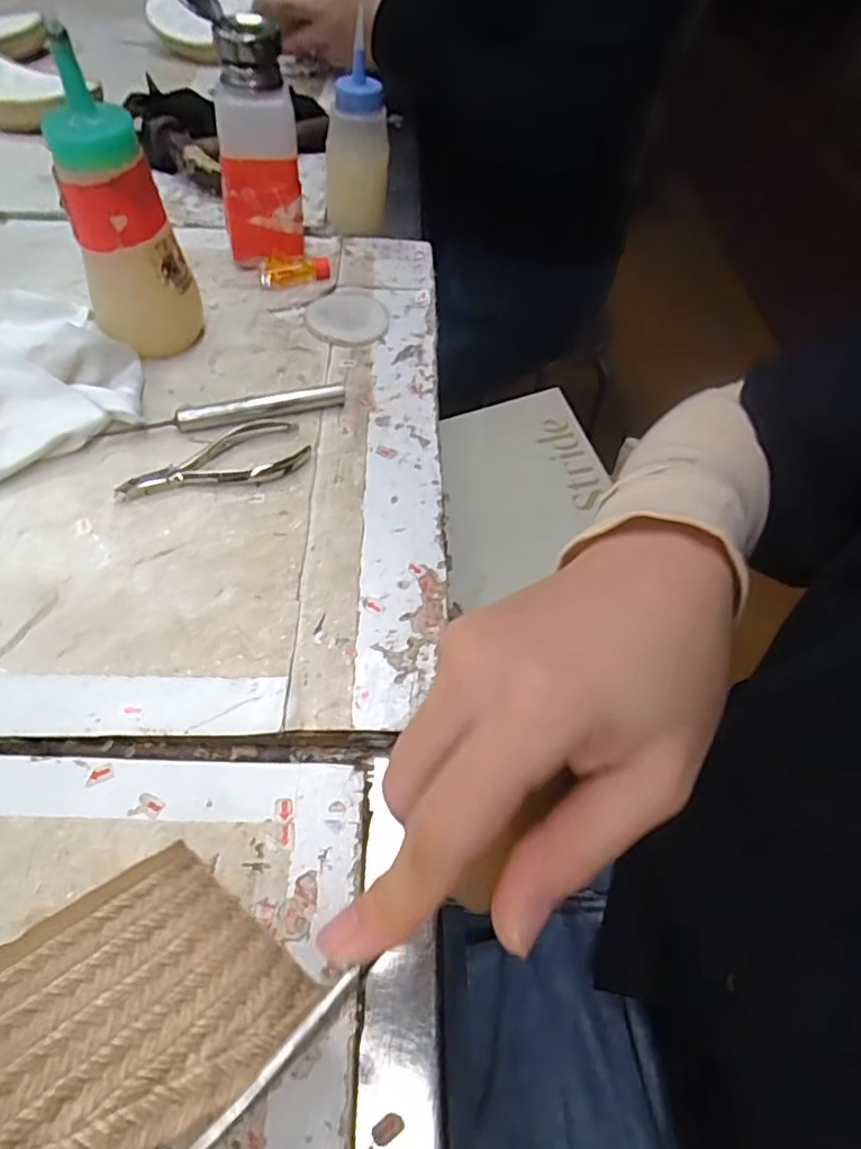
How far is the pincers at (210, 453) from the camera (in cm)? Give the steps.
Opposite edges: (114, 495), (309, 446)
True size: about 11.5 cm
Size in pixels = sqrt((309 - 114)^2 + (495 - 446)^2) = 201 px
Focal length: about 630 px
Distance from the camera = focal length * true size / size in pixels = 630 * 11.5 / 201 = 36.0 cm
